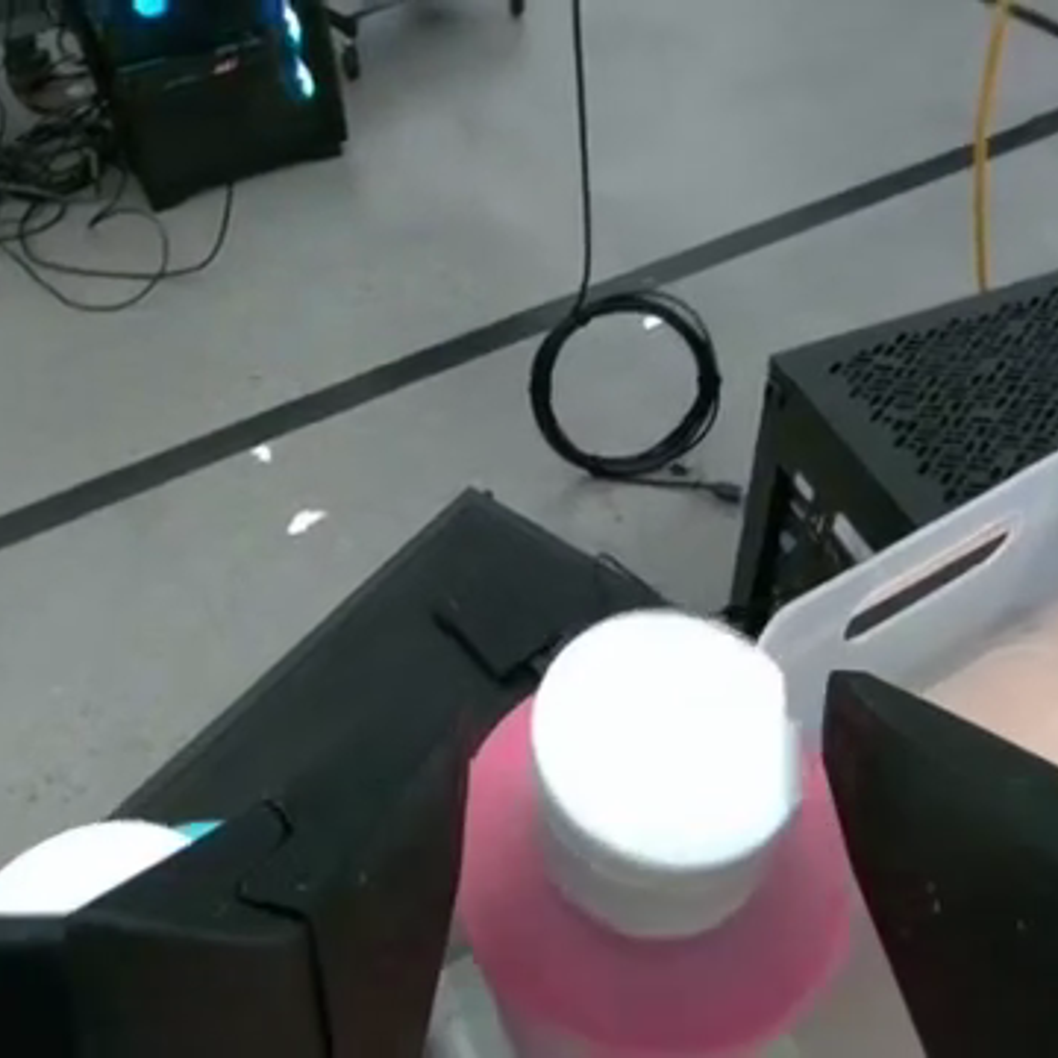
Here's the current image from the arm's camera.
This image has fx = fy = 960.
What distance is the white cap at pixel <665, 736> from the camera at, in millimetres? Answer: 90 mm
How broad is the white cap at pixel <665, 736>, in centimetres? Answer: 2.5 cm
